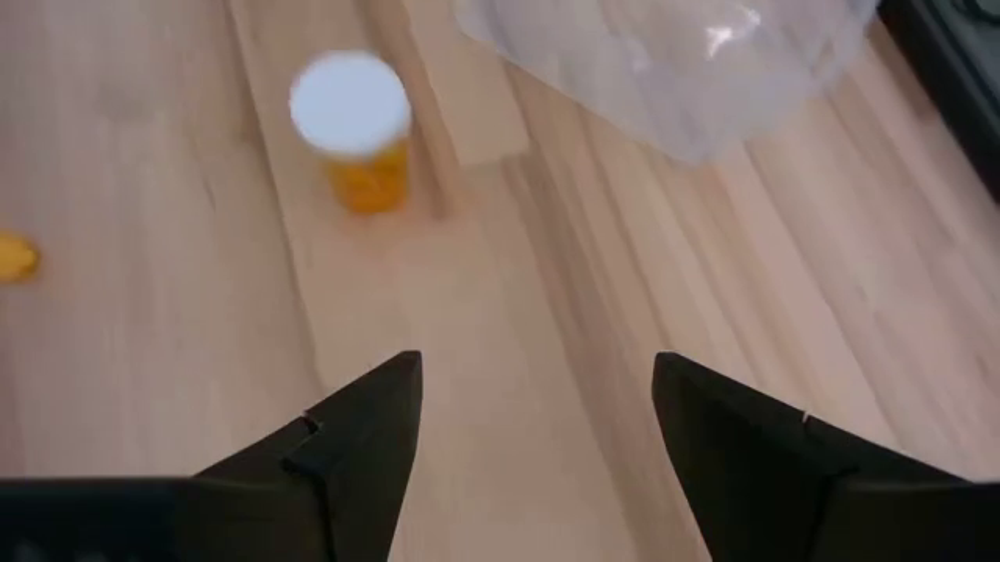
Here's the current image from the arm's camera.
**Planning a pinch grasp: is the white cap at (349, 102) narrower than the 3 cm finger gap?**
No

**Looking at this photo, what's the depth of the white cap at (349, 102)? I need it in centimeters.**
19.8 cm.

